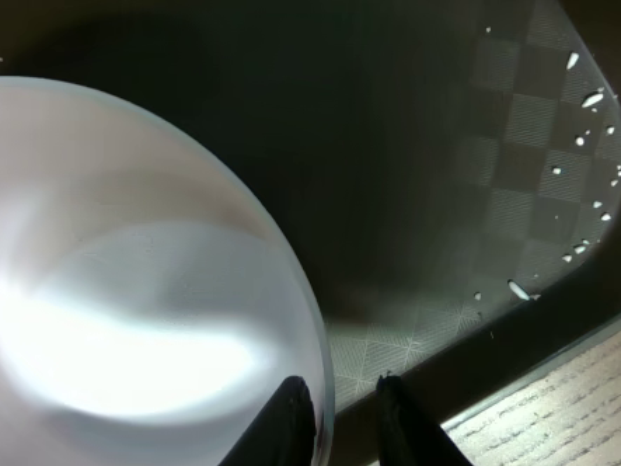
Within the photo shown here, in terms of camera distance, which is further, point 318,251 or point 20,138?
point 318,251

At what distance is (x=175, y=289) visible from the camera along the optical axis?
124 millimetres

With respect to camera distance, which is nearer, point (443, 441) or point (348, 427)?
point (443, 441)

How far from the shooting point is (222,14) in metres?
0.123

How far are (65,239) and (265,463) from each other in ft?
0.298

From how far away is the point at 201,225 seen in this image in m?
0.119

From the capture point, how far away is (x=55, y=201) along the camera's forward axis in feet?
0.391

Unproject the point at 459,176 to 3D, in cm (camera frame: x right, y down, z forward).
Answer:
(4.0, -1.5, 12.1)

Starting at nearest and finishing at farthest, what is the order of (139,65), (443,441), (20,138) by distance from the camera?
(443,441), (20,138), (139,65)

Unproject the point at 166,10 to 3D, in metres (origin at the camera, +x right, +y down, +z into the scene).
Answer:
(-0.039, -0.060, 0.125)

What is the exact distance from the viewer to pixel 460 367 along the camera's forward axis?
124 mm

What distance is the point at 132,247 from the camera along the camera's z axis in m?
0.123

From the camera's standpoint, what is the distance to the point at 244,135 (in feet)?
0.416

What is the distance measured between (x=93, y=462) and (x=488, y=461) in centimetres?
11.6

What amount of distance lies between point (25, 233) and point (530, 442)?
0.155 meters

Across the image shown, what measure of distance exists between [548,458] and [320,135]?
11.8 cm

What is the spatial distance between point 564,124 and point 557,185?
1.6 centimetres

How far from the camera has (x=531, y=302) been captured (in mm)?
123

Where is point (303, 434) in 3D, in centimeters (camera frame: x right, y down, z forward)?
(-0.1, 3.4, 7.7)

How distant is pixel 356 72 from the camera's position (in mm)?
121

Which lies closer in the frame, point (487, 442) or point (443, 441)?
point (443, 441)

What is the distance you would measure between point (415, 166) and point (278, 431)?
7.9 cm

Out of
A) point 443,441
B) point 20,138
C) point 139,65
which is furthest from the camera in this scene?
point 139,65
